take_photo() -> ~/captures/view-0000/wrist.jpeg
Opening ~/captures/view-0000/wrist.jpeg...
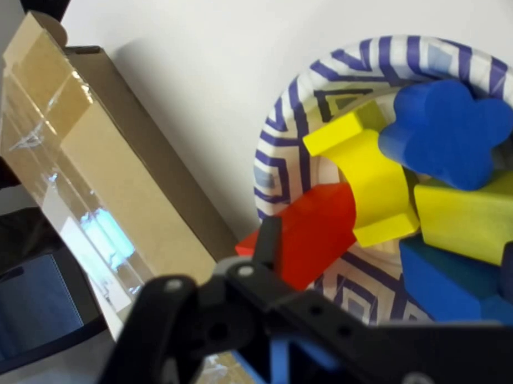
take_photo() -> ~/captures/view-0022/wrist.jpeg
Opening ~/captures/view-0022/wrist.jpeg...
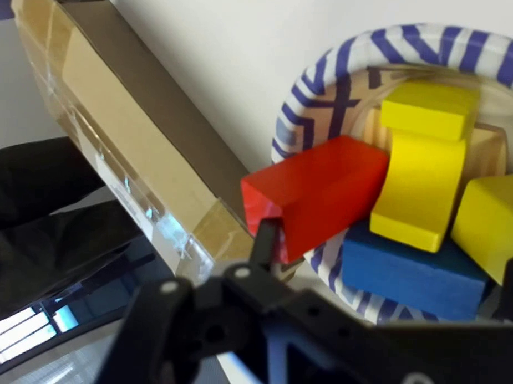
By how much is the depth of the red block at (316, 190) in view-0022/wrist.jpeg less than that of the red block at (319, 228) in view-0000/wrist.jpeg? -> 3.7 cm
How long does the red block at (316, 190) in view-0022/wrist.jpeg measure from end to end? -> 6.8 cm
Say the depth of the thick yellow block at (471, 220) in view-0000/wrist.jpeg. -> 15.7 cm
